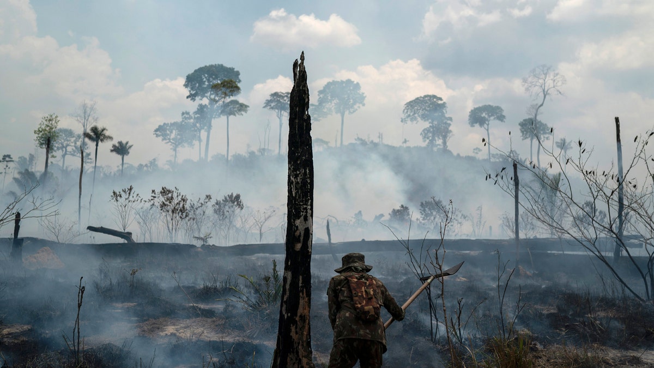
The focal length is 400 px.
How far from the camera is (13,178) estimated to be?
5441cm

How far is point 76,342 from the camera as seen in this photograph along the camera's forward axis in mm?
8531

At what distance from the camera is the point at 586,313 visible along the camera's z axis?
33.7ft

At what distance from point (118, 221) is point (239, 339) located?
121 feet

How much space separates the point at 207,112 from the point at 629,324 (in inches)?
2095

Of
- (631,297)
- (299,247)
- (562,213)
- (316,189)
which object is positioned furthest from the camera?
(316,189)

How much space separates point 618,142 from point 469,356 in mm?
10784

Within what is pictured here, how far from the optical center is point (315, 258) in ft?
73.6

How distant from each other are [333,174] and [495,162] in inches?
1065

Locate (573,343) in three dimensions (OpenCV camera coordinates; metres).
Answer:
(5.19, 3.36, 8.34)

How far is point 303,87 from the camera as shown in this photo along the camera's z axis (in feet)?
15.8

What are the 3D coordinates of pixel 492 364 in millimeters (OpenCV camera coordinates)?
(2055, 2234, 4910)

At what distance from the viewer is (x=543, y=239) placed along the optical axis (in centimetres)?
2186

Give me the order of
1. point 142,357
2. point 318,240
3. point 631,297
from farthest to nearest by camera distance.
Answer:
1. point 318,240
2. point 631,297
3. point 142,357

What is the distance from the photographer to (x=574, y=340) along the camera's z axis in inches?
343

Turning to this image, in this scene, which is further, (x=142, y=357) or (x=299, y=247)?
(x=142, y=357)

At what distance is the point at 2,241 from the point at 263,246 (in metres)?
11.3

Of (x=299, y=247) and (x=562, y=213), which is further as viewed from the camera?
(x=562, y=213)

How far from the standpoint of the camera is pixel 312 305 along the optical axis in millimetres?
12180

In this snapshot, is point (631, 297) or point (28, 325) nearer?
point (28, 325)

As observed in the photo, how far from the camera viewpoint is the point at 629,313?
32.4ft

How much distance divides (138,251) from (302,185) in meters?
16.4

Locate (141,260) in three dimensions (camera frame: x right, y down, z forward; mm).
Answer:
(-8256, 3395, 17641)
